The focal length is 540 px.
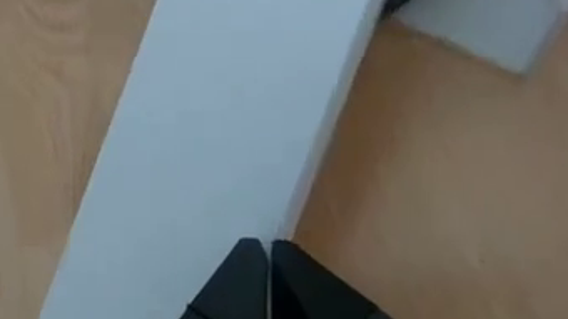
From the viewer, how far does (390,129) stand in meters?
0.16

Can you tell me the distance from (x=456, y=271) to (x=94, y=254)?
0.302 feet

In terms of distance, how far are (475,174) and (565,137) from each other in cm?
2.3

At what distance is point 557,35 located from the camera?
0.16 meters

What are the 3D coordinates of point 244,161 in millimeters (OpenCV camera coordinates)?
(-9, 0, 122)

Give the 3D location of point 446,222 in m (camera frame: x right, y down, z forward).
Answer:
(0.042, 0.017, 0.150)

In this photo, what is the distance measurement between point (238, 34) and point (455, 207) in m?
0.07

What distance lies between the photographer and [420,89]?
0.16 m

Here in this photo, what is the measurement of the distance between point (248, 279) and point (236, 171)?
4.1cm

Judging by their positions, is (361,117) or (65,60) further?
(65,60)

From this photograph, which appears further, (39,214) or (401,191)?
(39,214)

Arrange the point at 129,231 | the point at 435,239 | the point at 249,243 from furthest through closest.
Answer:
the point at 435,239
the point at 129,231
the point at 249,243

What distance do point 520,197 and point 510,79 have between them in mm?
32

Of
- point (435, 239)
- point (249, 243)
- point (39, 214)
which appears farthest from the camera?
point (39, 214)

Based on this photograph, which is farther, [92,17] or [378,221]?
[92,17]

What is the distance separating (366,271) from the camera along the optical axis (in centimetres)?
15.1

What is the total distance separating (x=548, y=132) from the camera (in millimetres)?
150

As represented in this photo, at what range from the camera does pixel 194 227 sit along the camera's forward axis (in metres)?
0.12

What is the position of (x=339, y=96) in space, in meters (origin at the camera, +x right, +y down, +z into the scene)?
(0.012, -0.014, 0.123)

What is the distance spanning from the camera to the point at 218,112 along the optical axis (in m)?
0.12

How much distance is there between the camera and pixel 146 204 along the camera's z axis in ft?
0.41

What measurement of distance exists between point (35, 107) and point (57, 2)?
0.143ft

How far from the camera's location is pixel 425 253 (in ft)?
0.49
